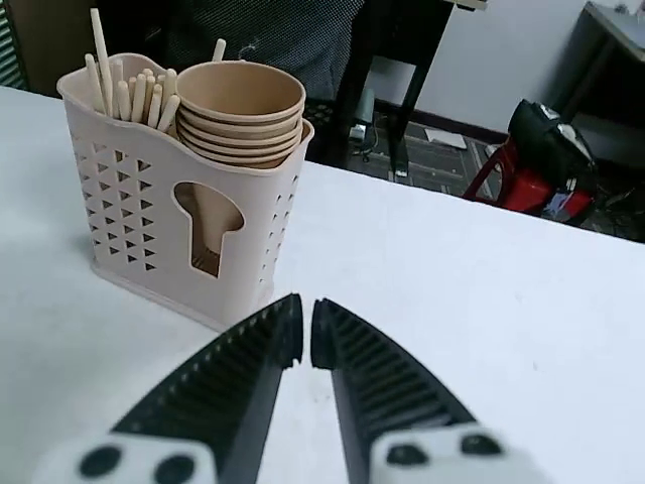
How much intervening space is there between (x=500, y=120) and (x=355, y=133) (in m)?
1.728

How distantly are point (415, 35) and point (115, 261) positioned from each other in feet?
5.538

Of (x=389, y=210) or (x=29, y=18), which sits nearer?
(x=389, y=210)

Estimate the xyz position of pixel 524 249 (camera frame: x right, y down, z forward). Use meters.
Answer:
(0.225, 0.008, 0.533)

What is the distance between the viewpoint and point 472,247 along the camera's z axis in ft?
1.675

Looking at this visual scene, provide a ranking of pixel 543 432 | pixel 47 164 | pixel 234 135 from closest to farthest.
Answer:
pixel 234 135
pixel 543 432
pixel 47 164

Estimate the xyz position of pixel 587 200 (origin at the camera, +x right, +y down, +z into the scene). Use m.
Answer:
(0.780, -0.129, 1.396)

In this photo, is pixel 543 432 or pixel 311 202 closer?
pixel 543 432

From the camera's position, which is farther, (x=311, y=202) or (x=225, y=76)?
(x=311, y=202)

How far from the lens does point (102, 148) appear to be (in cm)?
27.3

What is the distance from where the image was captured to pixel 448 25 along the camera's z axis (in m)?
2.020

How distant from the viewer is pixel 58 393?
0.957 feet

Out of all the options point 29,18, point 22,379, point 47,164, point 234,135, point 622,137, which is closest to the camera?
point 234,135

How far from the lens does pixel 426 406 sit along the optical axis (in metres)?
0.089

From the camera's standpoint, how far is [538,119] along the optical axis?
4.505 feet

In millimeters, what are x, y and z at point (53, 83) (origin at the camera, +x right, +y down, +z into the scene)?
(-716, -411, 1174)

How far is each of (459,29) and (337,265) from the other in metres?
1.941

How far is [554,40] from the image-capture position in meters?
2.023

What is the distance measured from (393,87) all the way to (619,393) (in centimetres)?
198.8

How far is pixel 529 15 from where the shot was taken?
1962 millimetres

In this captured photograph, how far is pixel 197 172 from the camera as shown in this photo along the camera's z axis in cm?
25.8

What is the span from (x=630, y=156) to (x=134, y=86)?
8.442 feet

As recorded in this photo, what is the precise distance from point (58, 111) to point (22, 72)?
28.87 inches
